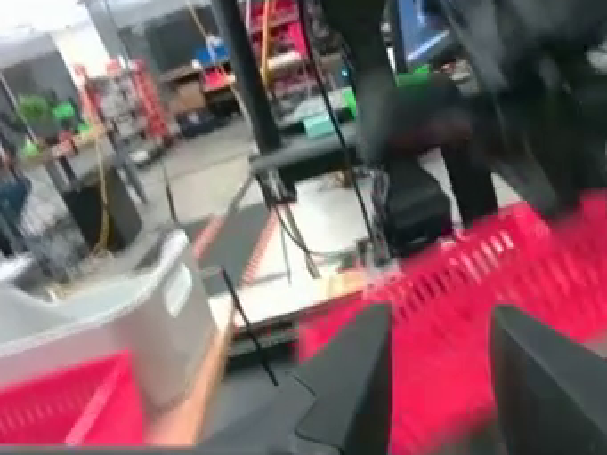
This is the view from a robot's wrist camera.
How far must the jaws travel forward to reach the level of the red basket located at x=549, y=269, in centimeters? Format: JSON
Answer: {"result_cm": 16.0}
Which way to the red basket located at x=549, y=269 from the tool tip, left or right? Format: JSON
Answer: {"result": "right"}
